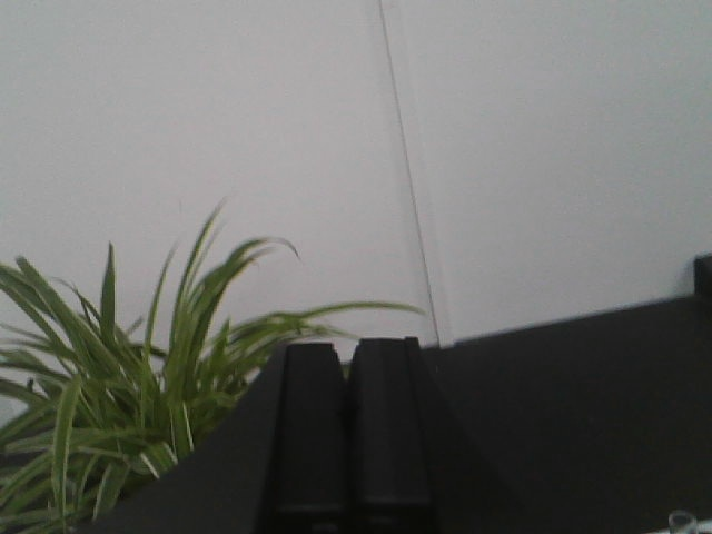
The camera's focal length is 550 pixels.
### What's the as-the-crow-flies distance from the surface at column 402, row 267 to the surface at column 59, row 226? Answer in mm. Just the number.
539

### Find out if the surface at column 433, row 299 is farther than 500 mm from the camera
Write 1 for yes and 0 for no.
1

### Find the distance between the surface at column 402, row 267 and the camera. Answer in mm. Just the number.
902

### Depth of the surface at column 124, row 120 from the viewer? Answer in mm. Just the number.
821

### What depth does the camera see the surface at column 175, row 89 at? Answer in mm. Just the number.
816

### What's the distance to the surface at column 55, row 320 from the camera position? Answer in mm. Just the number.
499

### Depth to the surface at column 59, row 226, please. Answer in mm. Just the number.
849

